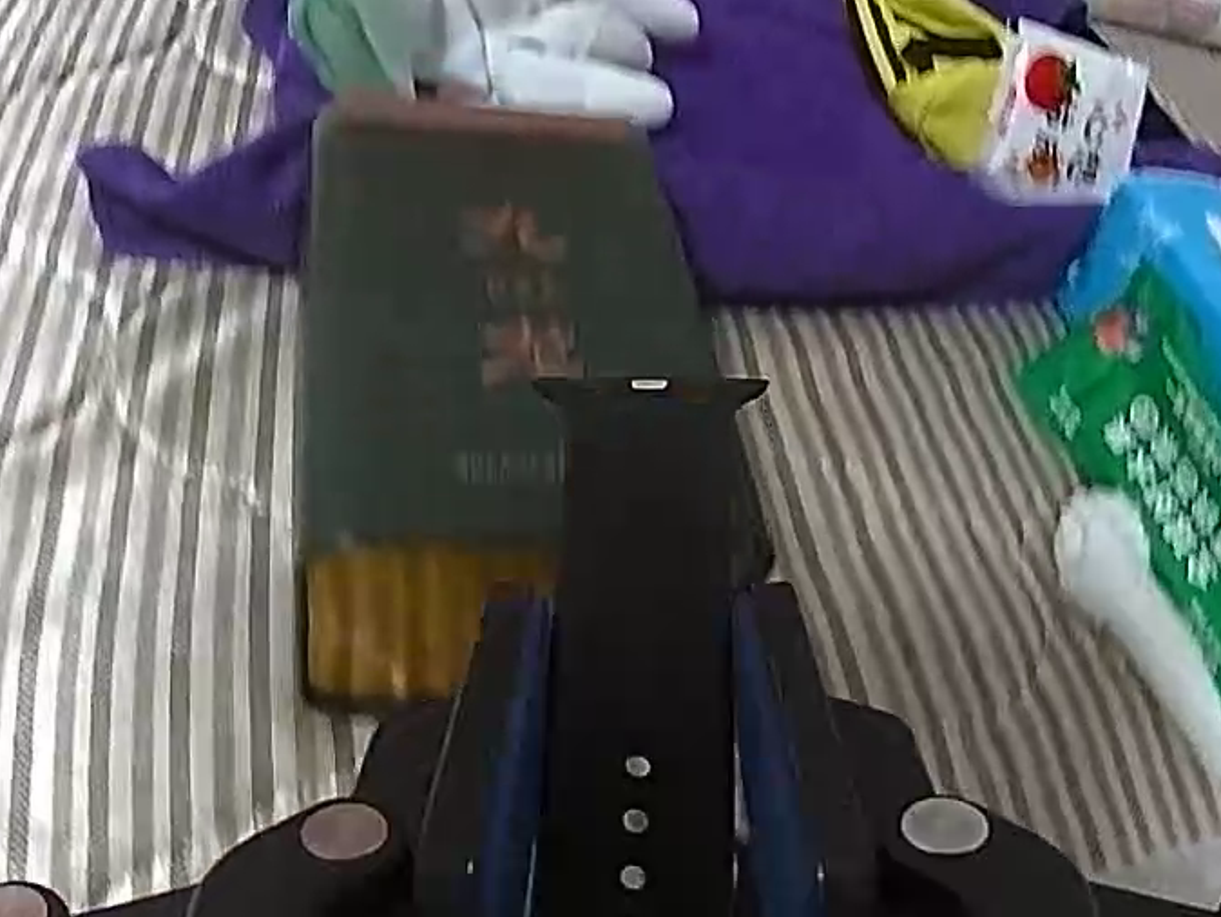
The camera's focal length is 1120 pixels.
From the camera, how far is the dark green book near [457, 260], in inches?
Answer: 8.2in
